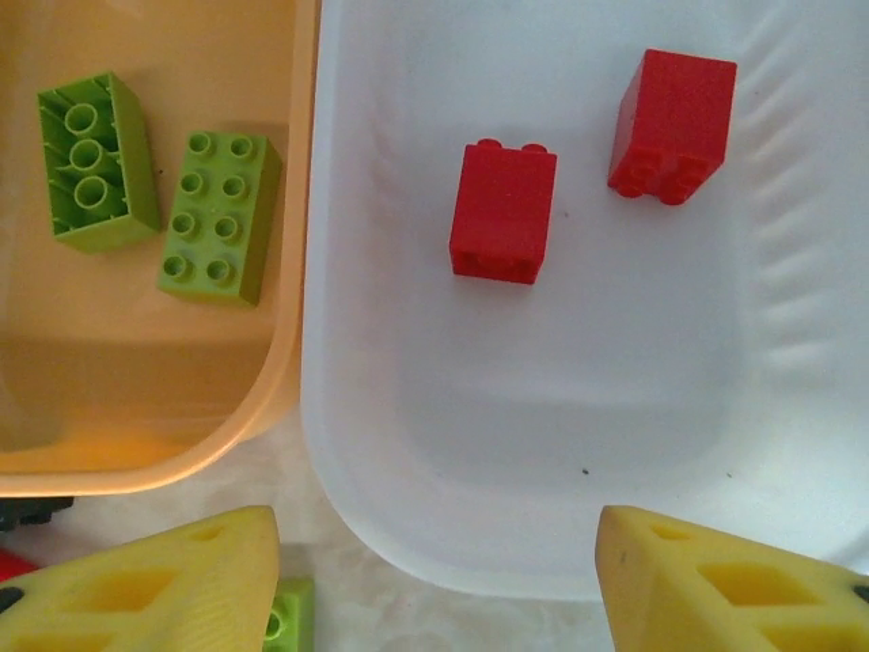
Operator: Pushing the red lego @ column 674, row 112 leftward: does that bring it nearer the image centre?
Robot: yes
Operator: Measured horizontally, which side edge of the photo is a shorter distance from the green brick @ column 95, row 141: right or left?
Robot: left
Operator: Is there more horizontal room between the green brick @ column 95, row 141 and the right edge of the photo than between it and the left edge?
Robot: yes
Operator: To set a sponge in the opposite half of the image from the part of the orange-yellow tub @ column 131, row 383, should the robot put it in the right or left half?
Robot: right
